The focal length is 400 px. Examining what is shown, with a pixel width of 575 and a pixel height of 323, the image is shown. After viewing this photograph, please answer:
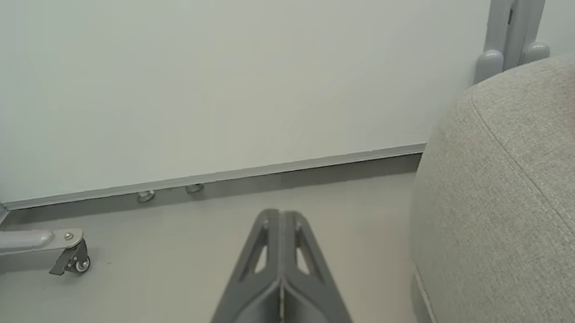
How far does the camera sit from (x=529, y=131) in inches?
12.29

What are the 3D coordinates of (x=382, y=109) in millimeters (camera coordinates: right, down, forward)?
(162, -87, 703)

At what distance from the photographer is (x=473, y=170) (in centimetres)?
33.4

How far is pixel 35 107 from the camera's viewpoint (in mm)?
676

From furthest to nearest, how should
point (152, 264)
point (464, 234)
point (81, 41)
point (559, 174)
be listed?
1. point (152, 264)
2. point (81, 41)
3. point (464, 234)
4. point (559, 174)

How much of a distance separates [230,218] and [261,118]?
21.1cm

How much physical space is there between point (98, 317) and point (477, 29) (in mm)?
758

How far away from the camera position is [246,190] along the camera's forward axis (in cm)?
83.8

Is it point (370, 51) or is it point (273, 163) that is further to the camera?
point (273, 163)

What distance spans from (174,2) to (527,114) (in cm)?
48.1

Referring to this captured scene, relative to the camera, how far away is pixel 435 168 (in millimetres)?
394

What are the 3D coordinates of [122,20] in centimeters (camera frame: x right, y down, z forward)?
(-24.7, -21.1, 59.9)

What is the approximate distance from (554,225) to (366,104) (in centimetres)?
46.3

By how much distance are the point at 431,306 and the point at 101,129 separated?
60.4 cm

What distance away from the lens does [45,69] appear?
2.088 ft

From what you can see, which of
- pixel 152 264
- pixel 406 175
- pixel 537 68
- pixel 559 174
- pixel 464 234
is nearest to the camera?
pixel 559 174

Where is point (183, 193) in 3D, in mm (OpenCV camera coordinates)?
(-229, 71, 870)

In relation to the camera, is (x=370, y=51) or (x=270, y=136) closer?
(x=370, y=51)

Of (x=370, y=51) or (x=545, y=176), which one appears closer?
(x=545, y=176)

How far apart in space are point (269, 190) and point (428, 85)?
1.178ft

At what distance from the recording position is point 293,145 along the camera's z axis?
74.0cm

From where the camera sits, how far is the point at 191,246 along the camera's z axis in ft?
2.414

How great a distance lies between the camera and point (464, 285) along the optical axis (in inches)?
12.64
